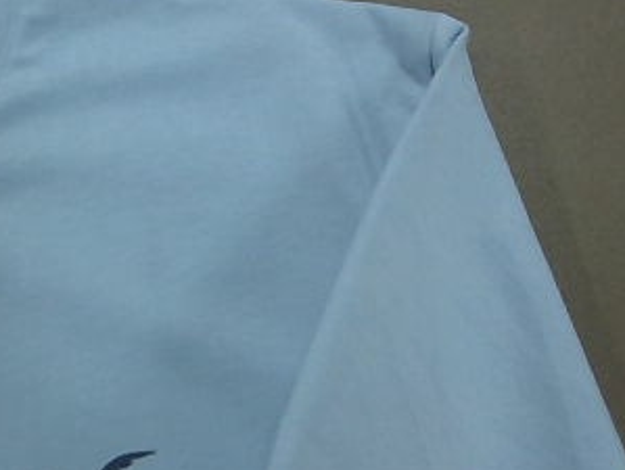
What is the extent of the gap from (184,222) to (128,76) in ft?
0.184

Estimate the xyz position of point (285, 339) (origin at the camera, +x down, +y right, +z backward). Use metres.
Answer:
(0.029, -0.008, -0.281)

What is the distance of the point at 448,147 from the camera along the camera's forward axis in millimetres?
289

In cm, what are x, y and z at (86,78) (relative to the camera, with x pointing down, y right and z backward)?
(-5.1, -7.4, -30.9)

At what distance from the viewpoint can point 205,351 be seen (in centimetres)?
27.8

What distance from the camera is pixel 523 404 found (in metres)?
0.265

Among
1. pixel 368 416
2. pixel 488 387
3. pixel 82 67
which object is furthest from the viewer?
pixel 82 67

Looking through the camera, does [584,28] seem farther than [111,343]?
Yes

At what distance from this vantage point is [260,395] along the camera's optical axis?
0.274 metres

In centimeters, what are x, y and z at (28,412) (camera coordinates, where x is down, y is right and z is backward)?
(5.0, -7.9, -26.7)

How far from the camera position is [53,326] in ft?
0.908

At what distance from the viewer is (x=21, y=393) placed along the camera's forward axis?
26.9cm

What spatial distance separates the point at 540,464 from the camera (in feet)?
0.853

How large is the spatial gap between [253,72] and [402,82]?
4.8 centimetres

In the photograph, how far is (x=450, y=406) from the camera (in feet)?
0.839

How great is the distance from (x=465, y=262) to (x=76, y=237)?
0.113 metres

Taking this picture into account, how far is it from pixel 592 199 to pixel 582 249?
17 mm

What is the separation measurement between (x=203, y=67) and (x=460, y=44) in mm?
83

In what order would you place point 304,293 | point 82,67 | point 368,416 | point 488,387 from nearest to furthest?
point 368,416 → point 488,387 → point 304,293 → point 82,67

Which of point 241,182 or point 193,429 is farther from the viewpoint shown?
point 241,182

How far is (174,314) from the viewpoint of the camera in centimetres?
28.1

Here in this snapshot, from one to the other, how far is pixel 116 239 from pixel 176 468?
0.069 meters

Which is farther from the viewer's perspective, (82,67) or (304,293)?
(82,67)
